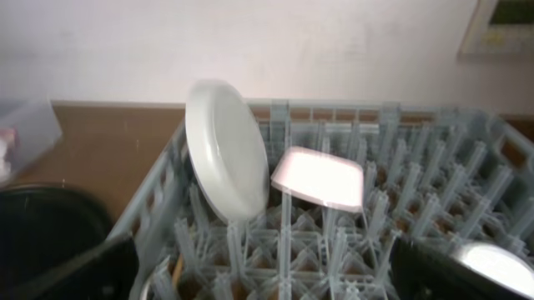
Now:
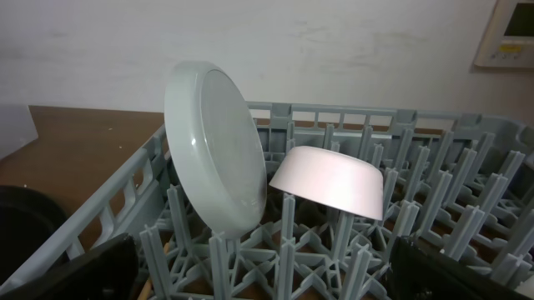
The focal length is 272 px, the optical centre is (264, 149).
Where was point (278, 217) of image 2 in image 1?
[278, 203]
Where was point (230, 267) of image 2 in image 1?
[242, 245]
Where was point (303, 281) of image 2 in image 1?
[299, 253]
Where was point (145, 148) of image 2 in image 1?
[166, 151]
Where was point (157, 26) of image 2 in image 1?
[162, 25]
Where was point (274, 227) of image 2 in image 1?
[276, 211]
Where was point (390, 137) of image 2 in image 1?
[377, 126]
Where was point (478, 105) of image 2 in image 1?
[464, 89]
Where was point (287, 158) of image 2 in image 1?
[284, 157]
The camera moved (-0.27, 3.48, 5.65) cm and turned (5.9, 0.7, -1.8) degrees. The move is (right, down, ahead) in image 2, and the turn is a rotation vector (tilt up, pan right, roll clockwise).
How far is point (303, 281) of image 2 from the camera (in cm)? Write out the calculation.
Match in image 1: (299, 253)
Lens distortion: small
Corrected for the turn = (299, 253) rotated by (-5.9, -0.7, 1.8) degrees = (293, 287)
Disparity in x = 293 - 303 = -10 px
Pixels from centre = 293 - 264 = 29 px
Depth = (focal length * move right - pixels from centre * move ahead) / disparity = (272 * (-0.27) - 29 * 5.65) / (-10) = (-73.44 - 163.85) / (-10) = -237.29 / (-10) = 23.7 cm
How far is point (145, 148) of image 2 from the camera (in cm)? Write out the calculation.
Match in image 1: (166, 151)
Lens distortion: small
Corrected for the turn = (166, 151) rotated by (-5.9, -0.7, 1.8) degrees = (161, 176)
Disparity in y = 176 - 148 = 28 px
Pixels from centre = 176 - 149 = 27 px
Depth = (focal length * move down - pixels from centre * move ahead) / disparity = (272 * 3.48 - 27 * 5.65) / 28 = (946.56 - 152.55) / 28 = 794.01 / 28 = 28.4 cm
